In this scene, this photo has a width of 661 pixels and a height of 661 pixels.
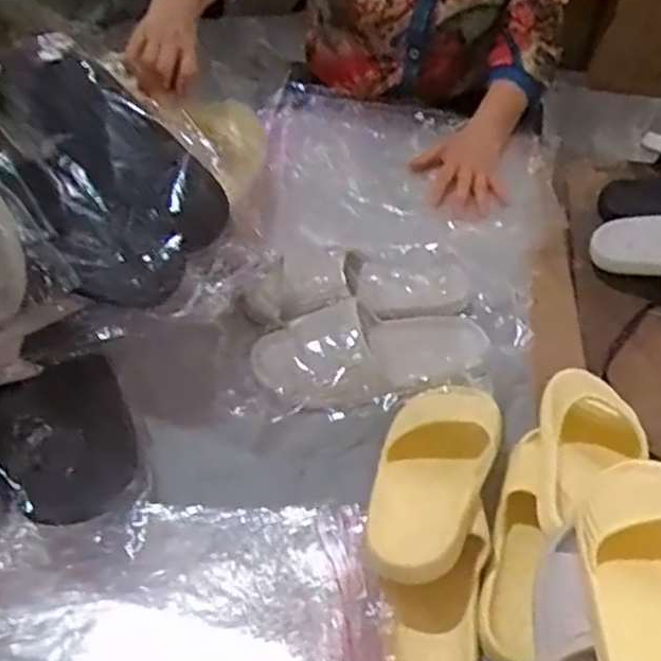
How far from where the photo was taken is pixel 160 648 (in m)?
0.686

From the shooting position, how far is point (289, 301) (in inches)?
37.33

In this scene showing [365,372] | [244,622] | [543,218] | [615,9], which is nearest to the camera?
[244,622]

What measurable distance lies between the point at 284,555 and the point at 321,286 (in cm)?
34.3

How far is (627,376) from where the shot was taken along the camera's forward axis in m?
0.960

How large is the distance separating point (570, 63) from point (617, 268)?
6.270ft

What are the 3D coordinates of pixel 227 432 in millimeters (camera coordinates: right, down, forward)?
(-110, 109, 827)

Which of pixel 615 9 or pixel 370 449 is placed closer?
pixel 370 449

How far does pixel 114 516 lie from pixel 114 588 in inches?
2.67

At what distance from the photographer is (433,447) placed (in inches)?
30.23

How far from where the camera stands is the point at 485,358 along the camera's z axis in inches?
34.87

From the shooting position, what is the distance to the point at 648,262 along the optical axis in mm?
1018

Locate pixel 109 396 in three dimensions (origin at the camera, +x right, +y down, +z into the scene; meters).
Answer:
(-0.227, 0.068, 0.796)

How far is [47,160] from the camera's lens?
0.835 meters

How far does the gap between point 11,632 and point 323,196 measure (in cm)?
68.6

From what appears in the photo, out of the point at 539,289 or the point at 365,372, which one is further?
the point at 539,289

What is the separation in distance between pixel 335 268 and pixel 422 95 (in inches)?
23.57

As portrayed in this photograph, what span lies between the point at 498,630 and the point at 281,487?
26.0 cm

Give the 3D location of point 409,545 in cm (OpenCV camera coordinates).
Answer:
(6.9, 18.7, 67.5)

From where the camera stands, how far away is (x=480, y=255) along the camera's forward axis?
0.998 meters

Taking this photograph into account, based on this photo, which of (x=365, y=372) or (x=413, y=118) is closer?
(x=365, y=372)

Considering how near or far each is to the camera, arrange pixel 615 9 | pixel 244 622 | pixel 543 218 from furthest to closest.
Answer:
pixel 615 9 > pixel 543 218 > pixel 244 622

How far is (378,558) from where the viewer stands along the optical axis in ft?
2.199
